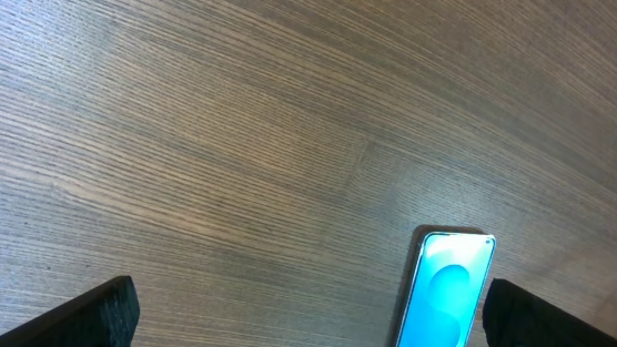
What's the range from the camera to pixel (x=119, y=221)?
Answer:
8.4 inches
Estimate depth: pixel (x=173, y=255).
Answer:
9.0 inches
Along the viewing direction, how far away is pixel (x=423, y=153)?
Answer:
10.4 inches
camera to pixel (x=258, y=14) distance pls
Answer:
8.2 inches
